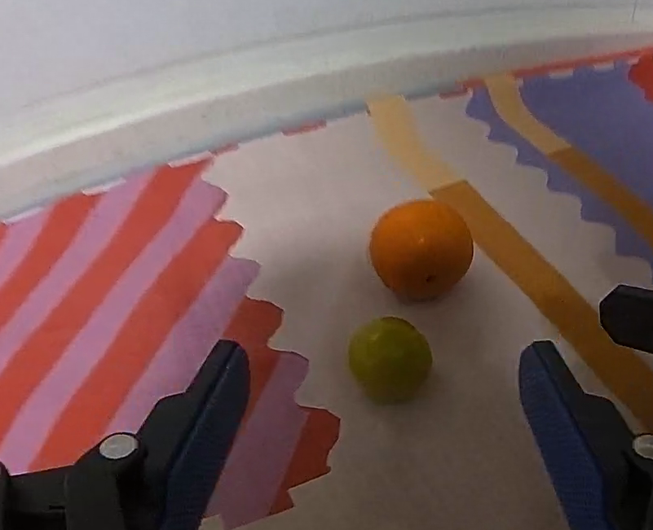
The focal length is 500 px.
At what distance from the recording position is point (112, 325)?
206mm

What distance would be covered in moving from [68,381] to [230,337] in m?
0.07

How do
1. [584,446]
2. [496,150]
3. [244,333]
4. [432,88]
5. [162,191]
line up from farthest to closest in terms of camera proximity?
[432,88] → [496,150] → [162,191] → [244,333] → [584,446]

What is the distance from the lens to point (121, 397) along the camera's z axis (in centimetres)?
18.2

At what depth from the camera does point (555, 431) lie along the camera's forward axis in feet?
0.28

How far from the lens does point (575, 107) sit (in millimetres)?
310

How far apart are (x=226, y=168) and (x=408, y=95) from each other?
124 millimetres

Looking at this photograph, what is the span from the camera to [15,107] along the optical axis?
0.23 meters

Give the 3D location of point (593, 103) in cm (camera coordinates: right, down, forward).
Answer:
(19.3, -11.6, 31.3)

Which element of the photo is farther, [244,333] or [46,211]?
[46,211]

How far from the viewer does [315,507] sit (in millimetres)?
152

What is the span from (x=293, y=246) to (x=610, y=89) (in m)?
0.28

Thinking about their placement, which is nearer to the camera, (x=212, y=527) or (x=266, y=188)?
(x=212, y=527)

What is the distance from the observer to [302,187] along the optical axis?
0.854 feet

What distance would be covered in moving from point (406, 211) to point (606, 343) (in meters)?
0.10

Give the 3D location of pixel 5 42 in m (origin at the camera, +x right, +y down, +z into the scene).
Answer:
(-0.168, -0.106, 0.199)

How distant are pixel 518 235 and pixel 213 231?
0.491 ft

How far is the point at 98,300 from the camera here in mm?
215

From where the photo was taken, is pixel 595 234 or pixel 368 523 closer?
pixel 368 523

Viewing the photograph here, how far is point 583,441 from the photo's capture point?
0.241 ft

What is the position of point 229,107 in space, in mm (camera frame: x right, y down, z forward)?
(-55, -85, 263)

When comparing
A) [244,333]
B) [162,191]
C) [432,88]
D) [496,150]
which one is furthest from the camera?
[432,88]

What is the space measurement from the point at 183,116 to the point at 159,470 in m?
0.22
